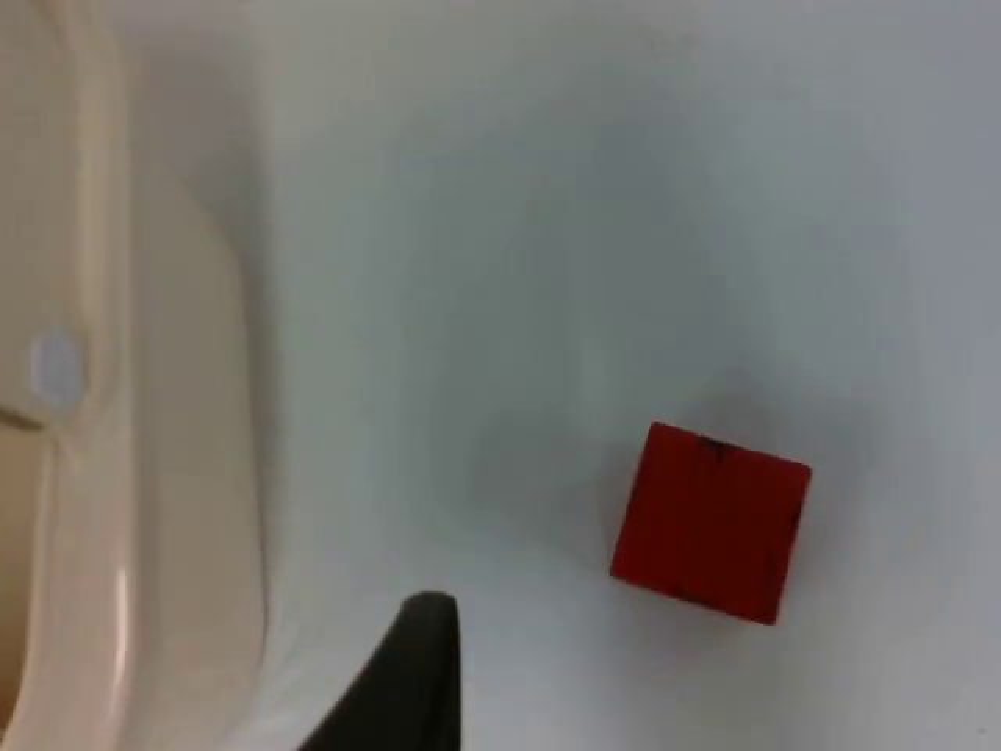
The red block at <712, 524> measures 48 mm across.
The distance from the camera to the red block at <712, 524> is 281 mm.
